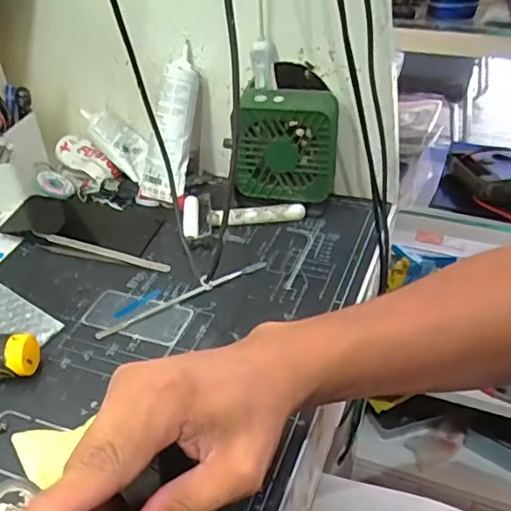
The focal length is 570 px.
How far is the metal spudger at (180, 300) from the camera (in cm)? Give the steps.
Edges: (95, 337), (264, 263)
Real size across the view ~ 16.1 cm
Size in the image = sqrt((264 - 95)**2 + (337 - 263)**2) = 184 px
Distance = focal length * real size / size in the image = 570 * 16.1 / 184 = 49.9 cm
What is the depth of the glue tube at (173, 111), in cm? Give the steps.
Edges: (185, 39), (161, 202)
Real size across the view ~ 16.4 cm
Size in the image = sqrt((185 - 161)**2 + (202 - 39)**2) = 165 px
Distance = focal length * real size / size in the image = 570 * 16.4 / 165 = 56.7 cm
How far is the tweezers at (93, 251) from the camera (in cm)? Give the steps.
Edges: (32, 234), (170, 271)
Real size across the view ~ 13.6 cm
Size in the image = sqrt((170 - 32)**2 + (271 - 234)**2) = 143 px
Distance = focal length * real size / size in the image = 570 * 13.6 / 143 = 54.2 cm
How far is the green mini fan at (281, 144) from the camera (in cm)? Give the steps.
Edges: (287, 89), (287, 202)
Real size across the view ~ 11.0 cm
Size in the image = 202 - 89 = 113 px
Distance = focal length * real size / size in the image = 570 * 11.0 / 113 = 55.5 cm
